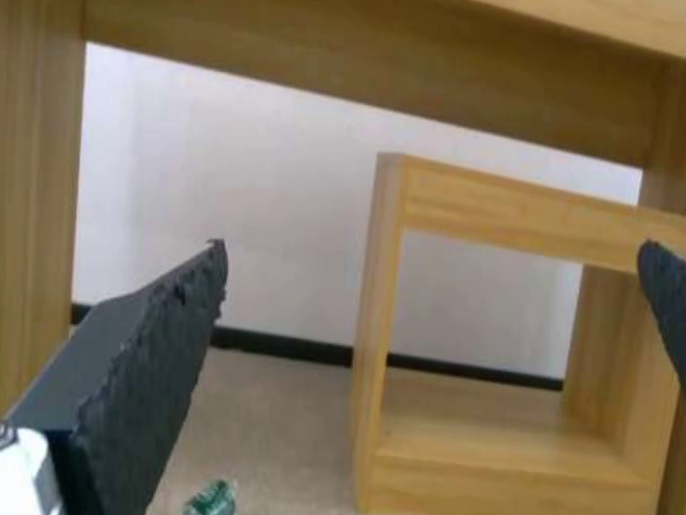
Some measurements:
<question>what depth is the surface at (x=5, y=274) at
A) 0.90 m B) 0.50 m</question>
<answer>A) 0.90 m</answer>
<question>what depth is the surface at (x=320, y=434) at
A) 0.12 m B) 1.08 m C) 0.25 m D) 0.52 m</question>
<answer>B) 1.08 m</answer>
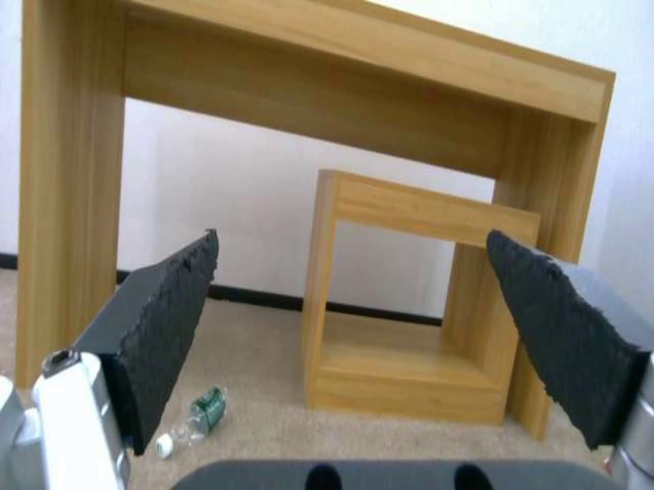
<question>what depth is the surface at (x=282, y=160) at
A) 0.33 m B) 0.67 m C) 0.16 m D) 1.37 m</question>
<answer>D) 1.37 m</answer>
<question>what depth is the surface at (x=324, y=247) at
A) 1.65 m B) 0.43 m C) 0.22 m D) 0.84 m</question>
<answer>D) 0.84 m</answer>
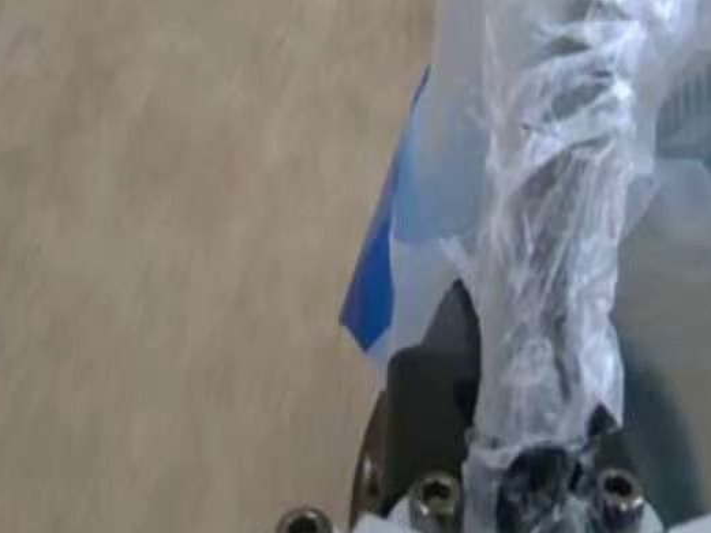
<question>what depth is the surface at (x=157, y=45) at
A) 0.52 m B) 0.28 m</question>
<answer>A) 0.52 m</answer>
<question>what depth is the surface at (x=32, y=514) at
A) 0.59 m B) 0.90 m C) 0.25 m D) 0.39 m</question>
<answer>D) 0.39 m</answer>
